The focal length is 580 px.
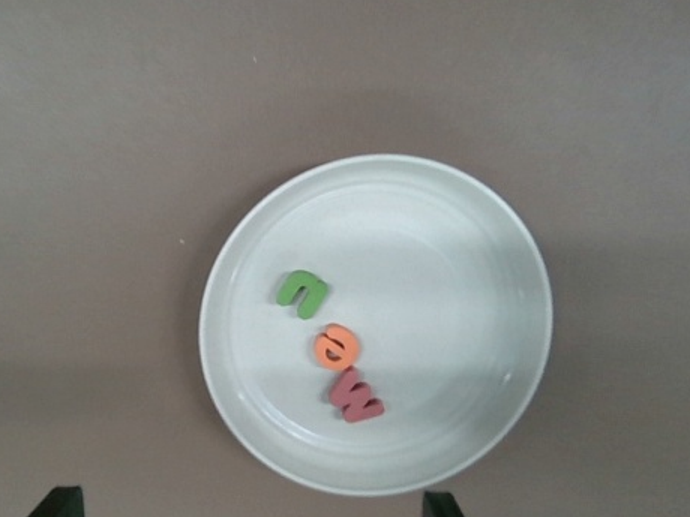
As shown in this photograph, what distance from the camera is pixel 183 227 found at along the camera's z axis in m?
0.33

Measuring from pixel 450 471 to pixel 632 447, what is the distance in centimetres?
13.1

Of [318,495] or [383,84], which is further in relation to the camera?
[318,495]

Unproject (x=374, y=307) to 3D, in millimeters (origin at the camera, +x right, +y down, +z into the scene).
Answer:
(17, 30, 345)

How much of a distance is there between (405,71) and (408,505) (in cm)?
26.9

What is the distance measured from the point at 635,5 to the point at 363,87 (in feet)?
0.51

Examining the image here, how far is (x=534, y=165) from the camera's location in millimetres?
346

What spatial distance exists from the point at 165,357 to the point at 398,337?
5.49 inches

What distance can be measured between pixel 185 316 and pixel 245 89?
13.3 cm

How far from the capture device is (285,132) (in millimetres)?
324

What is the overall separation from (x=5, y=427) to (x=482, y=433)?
0.29 metres

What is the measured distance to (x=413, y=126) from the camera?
333mm

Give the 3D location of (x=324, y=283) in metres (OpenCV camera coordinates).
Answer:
(-0.012, 0.015, 0.334)

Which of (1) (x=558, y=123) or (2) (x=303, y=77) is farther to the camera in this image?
(1) (x=558, y=123)

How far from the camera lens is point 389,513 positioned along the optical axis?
373 mm

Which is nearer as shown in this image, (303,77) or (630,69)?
(303,77)

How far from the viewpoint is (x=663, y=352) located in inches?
14.87

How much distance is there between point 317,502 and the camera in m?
0.37

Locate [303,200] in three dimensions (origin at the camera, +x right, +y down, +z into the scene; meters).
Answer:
(-0.023, -0.032, 0.322)

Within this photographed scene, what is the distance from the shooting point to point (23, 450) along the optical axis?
33.4 cm

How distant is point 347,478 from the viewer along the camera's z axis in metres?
0.35
